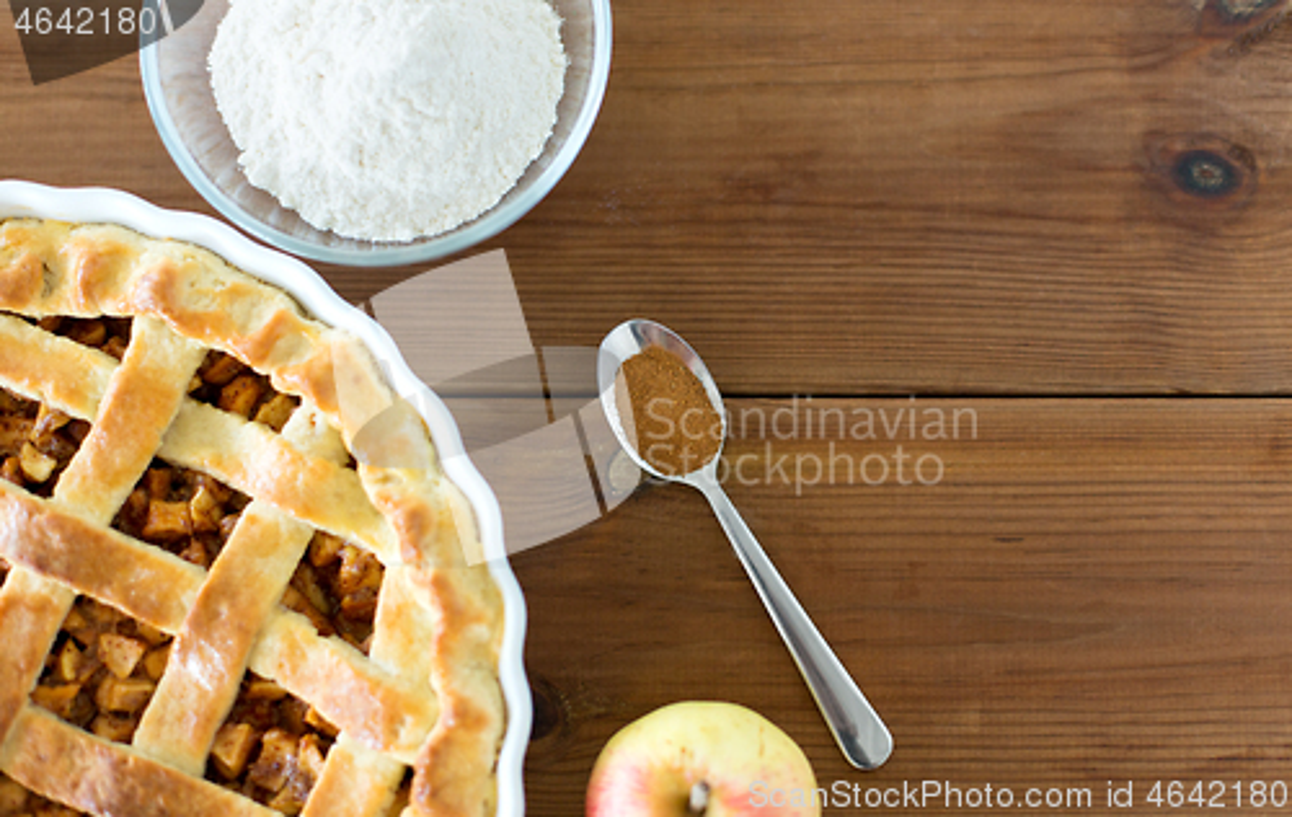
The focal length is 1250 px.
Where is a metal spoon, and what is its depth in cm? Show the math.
Location: (758, 564)
Opposite edges: (618, 327), (877, 766)
Size in pixels = sqrt((877 - 618)**2 + (766 - 327)**2) = 510 px
Actual size ~ 14.4 cm
Distance = focal length * actual size / size in pixels = 1250 * 14.4 / 510 = 35.3 cm
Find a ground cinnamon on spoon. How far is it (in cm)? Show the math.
Location: (667, 412)
Opposite edges: (639, 355), (696, 469)
Size in pixels = sqrt((696 - 639)**2 + (469 - 355)**2) = 127 px
Actual size ~ 3.6 cm
Distance = focal length * actual size / size in pixels = 1250 * 3.6 / 127 = 35.4 cm
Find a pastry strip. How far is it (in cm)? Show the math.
Location: (226, 626)
Opposite edges: (166, 761), (313, 417)
Size in pixels = sqrt((313 - 166)**2 + (761 - 417)**2) = 374 px
Actual size ~ 8.9 cm
Distance = focal length * actual size / size in pixels = 1250 * 8.9 / 374 = 29.7 cm
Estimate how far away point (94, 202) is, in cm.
31.9
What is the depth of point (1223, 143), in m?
0.379
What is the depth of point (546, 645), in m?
0.355
